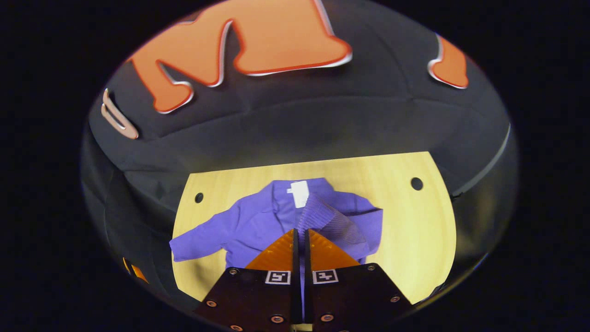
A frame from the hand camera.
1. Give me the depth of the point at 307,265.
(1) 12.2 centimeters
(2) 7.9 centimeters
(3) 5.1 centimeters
(2) 7.9 centimeters
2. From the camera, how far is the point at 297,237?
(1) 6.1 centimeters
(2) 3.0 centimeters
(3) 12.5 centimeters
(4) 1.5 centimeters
(3) 12.5 centimeters
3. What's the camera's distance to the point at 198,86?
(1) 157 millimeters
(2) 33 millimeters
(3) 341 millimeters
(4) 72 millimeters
(1) 157 millimeters
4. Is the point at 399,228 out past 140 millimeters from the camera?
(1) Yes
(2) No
(1) Yes
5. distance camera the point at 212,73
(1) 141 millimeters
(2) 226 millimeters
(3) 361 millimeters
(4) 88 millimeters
(1) 141 millimeters
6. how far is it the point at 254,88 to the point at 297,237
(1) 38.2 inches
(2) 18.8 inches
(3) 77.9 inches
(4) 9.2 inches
(4) 9.2 inches
